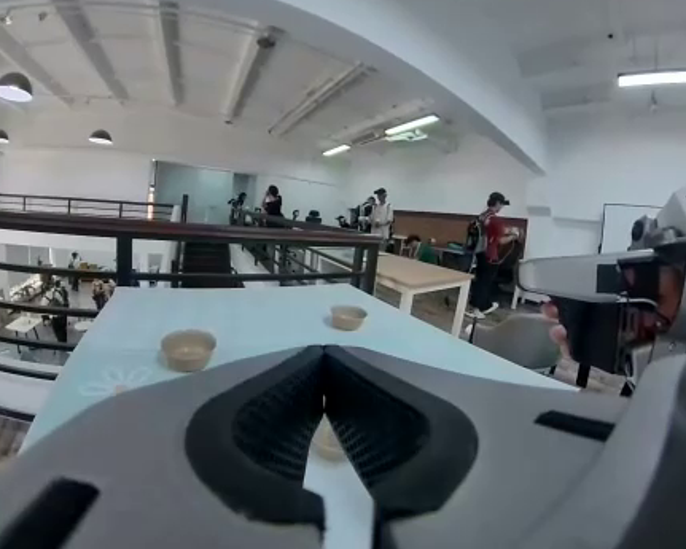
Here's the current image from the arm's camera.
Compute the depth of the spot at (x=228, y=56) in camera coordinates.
2.75m

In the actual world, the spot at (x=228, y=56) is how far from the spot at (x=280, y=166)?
2.75m

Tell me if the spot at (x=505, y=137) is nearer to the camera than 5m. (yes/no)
yes

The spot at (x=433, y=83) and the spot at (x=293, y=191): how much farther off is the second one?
3.84m

